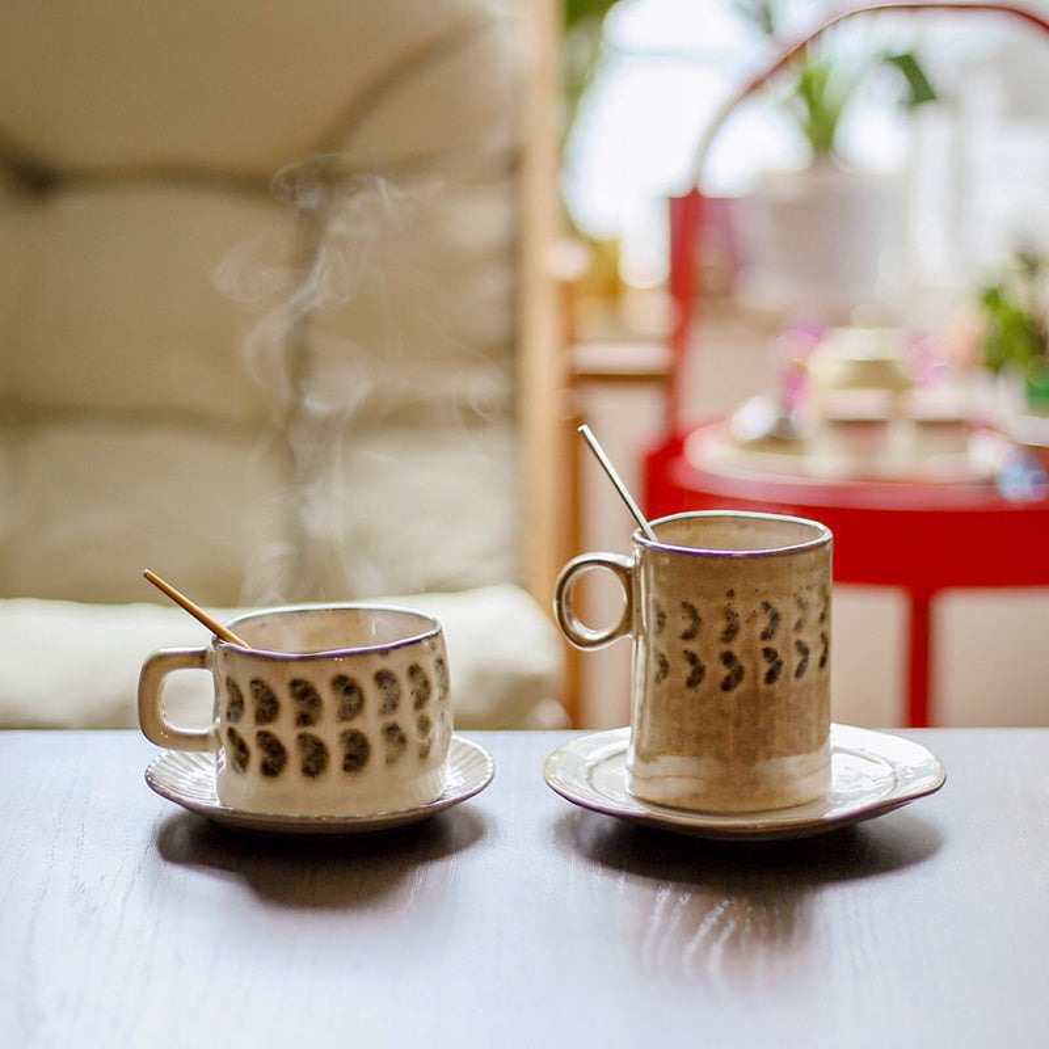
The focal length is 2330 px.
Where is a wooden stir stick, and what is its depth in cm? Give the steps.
Pixel: (194, 610)
Endpoints: (143, 572), (249, 647)
Span in the image = sqrt((249 - 143)^2 + (647 - 572)^2) = 130 px
Real span ≈ 4.9 cm
Distance from the camera = focal length * real span / span in the image = 2330 * 4.9 / 130 = 87.8 cm
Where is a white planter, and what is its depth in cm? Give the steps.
Pixel: (822, 240)
Endpoints: (745, 270), (902, 213)
Span in the image = sqrt((902 - 745)^2 + (270 - 213)^2) = 167 px
Real span ≈ 15.4 cm
Distance from the camera = focal length * real span / span in the image = 2330 * 15.4 / 167 = 214.9 cm
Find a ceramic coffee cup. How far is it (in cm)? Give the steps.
Pixel: (317, 710)
Endpoints: (139, 707), (449, 712)
Span in the image = sqrt((449 - 139)^2 + (712 - 707)^2) = 310 px
Real span ≈ 11.6 cm
Distance from the camera = focal length * real span / span in the image = 2330 * 11.6 / 310 = 87.2 cm
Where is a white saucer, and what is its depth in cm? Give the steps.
Pixel: (846, 803)
Endpoints: (551, 787), (944, 779)
Span in the image = sqrt((944 - 551)^2 + (787 - 779)^2) = 393 px
Real span ≈ 15.4 cm
Distance from the camera = focal length * real span / span in the image = 2330 * 15.4 / 393 = 91.3 cm
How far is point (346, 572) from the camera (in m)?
1.616
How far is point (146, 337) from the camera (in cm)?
163.3
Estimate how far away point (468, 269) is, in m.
1.642
